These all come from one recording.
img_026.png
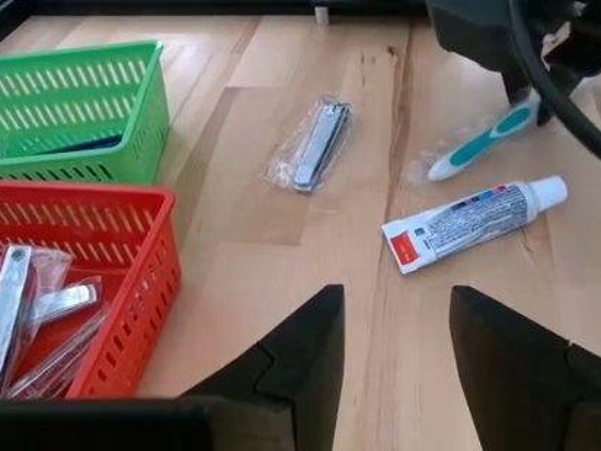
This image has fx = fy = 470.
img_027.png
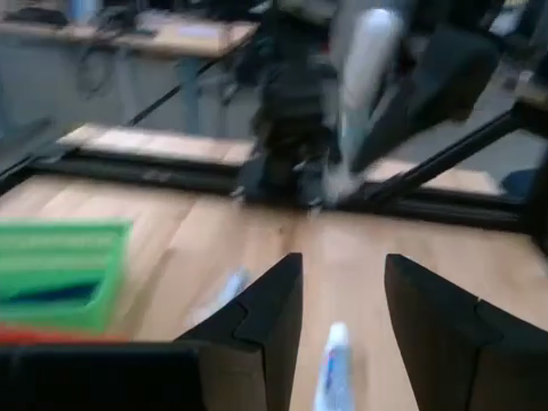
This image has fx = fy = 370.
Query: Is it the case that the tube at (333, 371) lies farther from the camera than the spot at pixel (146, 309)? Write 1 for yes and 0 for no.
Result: 0
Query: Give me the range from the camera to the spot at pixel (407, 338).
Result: 8.4 centimetres
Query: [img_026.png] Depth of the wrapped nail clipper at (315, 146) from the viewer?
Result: 30.5 centimetres
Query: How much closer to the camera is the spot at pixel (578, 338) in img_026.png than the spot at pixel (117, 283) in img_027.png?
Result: 16.8 centimetres
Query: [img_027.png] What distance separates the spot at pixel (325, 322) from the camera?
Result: 36.0 centimetres
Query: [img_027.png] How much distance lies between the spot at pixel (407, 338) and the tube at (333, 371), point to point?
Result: 25.5 centimetres
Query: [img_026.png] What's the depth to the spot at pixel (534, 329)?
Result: 7.5 centimetres
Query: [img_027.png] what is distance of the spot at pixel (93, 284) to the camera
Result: 38.4 centimetres
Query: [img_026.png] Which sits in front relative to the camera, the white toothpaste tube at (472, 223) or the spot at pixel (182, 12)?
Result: The white toothpaste tube at (472, 223)
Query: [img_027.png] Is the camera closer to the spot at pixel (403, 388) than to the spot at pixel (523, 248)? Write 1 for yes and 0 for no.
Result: 1
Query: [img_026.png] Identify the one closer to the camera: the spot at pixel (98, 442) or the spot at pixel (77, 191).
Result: The spot at pixel (98, 442)
